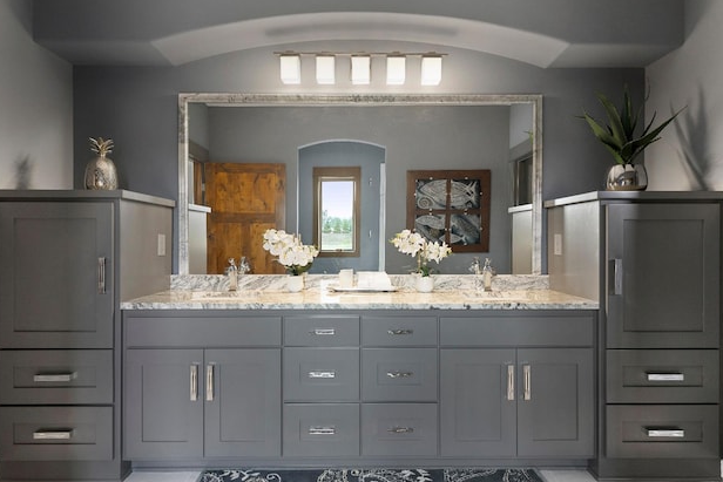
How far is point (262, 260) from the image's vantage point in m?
2.97

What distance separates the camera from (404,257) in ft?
9.74

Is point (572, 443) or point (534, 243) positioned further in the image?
point (534, 243)

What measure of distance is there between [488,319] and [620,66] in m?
1.72

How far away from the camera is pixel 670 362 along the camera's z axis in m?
2.37

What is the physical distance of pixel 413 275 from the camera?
9.71 ft

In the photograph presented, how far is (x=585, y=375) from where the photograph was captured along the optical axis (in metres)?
2.40

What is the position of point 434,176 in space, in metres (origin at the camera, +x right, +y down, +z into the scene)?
(0.42, -0.37, 2.96)

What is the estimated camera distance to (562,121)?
9.82 ft

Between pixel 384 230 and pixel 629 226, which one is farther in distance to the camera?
pixel 384 230

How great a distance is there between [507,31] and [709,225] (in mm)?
1339

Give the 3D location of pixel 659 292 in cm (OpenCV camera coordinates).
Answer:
(136, 24, 237)

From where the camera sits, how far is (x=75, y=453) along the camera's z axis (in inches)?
92.3

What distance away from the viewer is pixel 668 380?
7.74 ft

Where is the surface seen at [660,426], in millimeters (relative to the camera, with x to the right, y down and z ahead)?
(1376, 855, 2381)

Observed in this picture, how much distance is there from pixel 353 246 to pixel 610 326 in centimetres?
137

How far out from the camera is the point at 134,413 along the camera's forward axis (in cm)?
236

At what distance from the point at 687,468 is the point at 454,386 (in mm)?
1150

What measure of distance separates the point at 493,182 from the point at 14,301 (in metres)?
2.49

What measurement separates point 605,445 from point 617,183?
4.10ft

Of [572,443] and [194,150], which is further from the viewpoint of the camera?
[194,150]
